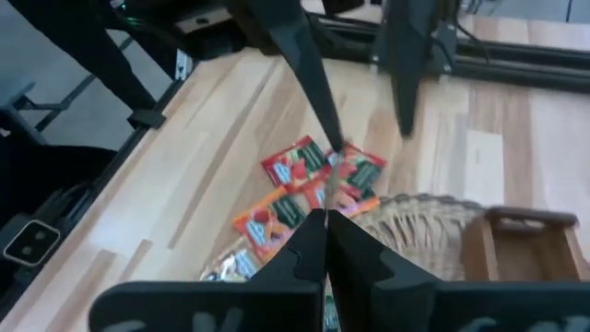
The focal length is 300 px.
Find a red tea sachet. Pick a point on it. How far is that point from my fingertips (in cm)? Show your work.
Where the fingertips would meet: at (324, 218), depth ≈ 10.9 cm
Red tea sachet: at (298, 165), depth ≈ 39.0 cm
Ahead = object depth − fingertip depth = 39.0 − 10.9 = 28.1 cm
Right of the fingertips ≈ -0.8 cm
Down from the fingertips ≈ -2.1 cm
Distance = √(ahead² + right² + down²) = √(28.1² + (-0.8)² + (-2.1)²) = 28.2 cm
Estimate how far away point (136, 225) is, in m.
0.368
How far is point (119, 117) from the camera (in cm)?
167.7
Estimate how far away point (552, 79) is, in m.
0.421
